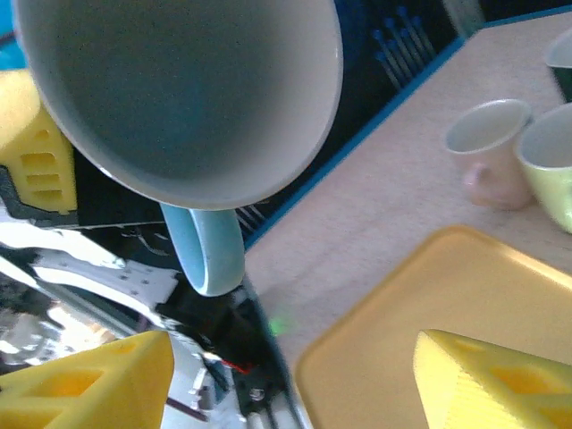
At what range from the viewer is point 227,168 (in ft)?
0.383

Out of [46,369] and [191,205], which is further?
[191,205]

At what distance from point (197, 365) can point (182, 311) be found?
19.6 cm

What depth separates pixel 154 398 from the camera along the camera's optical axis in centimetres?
8.2

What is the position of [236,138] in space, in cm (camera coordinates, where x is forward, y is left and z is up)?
(12.6, 1.8, 2.9)

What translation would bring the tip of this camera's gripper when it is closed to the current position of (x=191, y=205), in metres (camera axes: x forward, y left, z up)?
(0.000, 0.027, 0.038)

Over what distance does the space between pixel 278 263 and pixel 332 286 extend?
155 mm

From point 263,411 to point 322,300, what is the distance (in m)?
0.157

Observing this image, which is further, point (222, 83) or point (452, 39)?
point (452, 39)

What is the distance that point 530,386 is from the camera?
0.229 feet

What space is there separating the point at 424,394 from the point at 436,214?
1.332 ft

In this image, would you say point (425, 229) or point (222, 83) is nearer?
point (222, 83)

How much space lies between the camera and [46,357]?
884mm

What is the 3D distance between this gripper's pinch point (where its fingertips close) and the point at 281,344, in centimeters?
40.9

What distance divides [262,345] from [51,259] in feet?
0.994

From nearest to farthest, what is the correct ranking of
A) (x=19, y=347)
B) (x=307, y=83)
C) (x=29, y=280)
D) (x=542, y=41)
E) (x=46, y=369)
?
(x=46, y=369), (x=307, y=83), (x=29, y=280), (x=542, y=41), (x=19, y=347)

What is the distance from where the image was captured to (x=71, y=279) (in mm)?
463

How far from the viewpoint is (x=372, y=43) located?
743 mm

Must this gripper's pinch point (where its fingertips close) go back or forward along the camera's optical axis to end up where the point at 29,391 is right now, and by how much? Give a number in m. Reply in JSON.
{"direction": "back", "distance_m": 0.030}

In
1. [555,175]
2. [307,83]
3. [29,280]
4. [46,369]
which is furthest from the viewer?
[29,280]

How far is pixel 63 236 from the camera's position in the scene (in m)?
0.319

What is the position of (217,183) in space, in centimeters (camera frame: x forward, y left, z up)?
(10.9, 2.2, 1.1)

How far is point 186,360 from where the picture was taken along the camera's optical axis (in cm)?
59.7

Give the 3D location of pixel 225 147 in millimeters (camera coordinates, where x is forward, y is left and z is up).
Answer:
(124, 22, 25)

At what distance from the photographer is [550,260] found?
32.2 cm

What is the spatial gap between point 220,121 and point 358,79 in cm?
70.9

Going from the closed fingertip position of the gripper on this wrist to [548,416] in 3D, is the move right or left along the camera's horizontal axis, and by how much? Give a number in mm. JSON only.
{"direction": "right", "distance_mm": 40}
